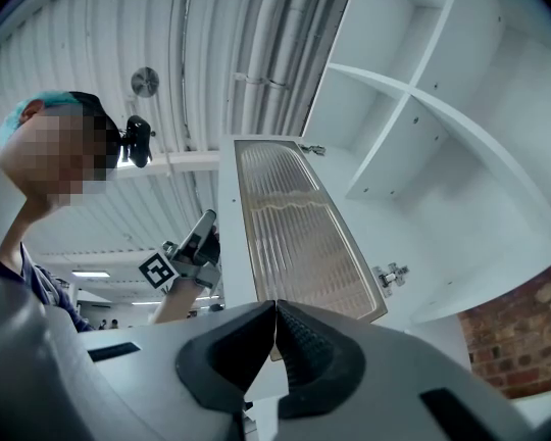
Question: What is the depth value of the surface at (157, 123)? A rough figure will do. Write numbers in words.
Answer: One thousand sixty-one millimetres

Question: Would the surface at (152, 272) be more than 130 millimetres from the camera in this shot? Reply YES or NO.
Answer: YES

Question: Give an estimate of the distance between the surface at (219, 108) and the surface at (366, 179). A rough figure will do. Write numbers in words.
Answer: One thousand four hundred twenty millimetres

